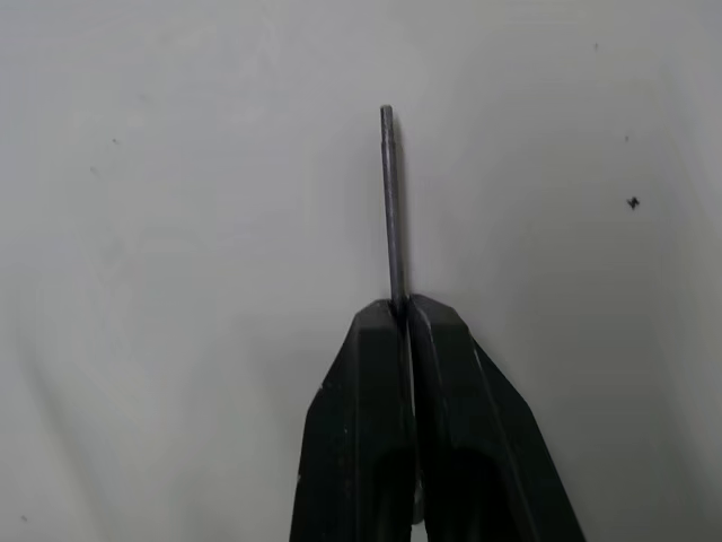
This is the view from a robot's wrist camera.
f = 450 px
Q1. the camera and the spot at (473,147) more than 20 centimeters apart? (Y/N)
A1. N.

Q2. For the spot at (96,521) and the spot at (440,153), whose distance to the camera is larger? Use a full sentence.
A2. Of the spot at (96,521) and the spot at (440,153), the one farther from the camera is the spot at (96,521).

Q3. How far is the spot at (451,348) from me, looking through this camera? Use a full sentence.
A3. From the viewpoint of this photo, the spot at (451,348) is 7.4 centimeters away.

